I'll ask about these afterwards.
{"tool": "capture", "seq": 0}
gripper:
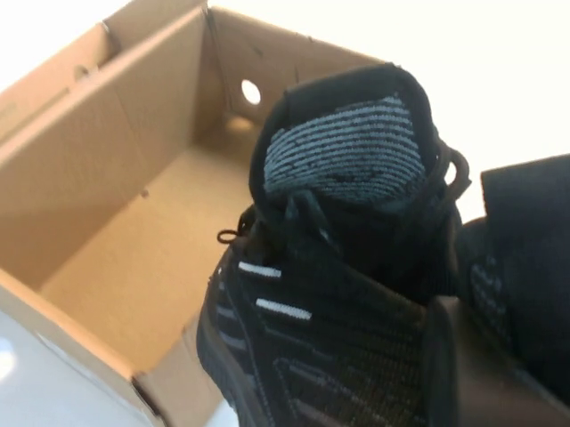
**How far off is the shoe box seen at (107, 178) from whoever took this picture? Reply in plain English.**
That's 51.3 cm.

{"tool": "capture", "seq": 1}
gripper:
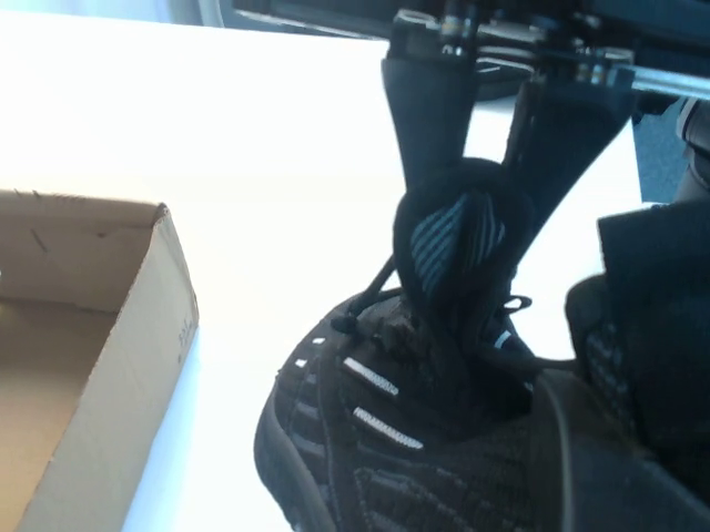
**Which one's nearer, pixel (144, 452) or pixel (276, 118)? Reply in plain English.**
Pixel (144, 452) sits closer.

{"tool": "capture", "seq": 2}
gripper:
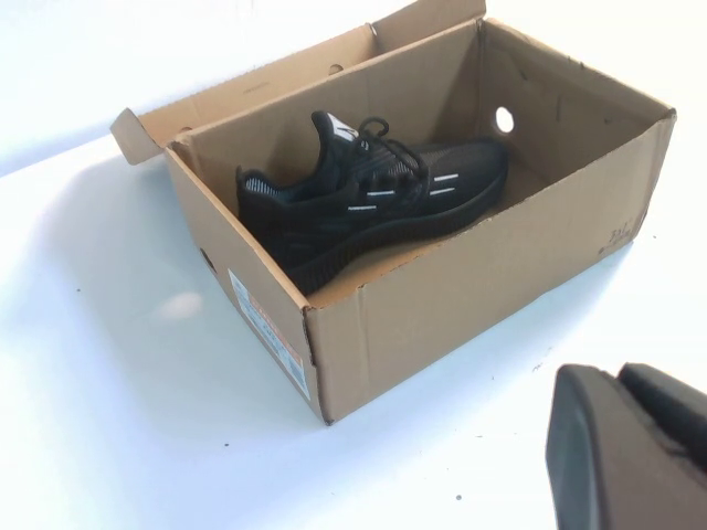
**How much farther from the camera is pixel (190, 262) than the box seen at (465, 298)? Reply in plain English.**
Estimated 13.0 cm.

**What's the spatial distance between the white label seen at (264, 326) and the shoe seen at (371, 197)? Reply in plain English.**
Estimated: 13.5 cm.

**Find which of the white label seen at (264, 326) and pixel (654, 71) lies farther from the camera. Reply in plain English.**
Probably pixel (654, 71).

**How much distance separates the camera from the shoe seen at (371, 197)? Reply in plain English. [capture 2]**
Roughly 53.1 cm.

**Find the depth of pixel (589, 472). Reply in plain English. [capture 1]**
It's about 7.7 cm away.

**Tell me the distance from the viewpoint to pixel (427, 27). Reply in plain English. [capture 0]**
Roughly 69.8 cm from the viewpoint.

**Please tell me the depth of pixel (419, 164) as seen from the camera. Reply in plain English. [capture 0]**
Pixel (419, 164) sits about 14.9 cm away.

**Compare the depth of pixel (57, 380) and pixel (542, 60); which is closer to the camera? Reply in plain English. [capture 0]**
The nearer one is pixel (57, 380).

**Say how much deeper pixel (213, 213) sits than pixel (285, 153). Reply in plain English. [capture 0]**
It's 38.9 cm deeper.

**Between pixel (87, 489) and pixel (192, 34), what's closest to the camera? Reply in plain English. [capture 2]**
Pixel (87, 489), by the look of it.

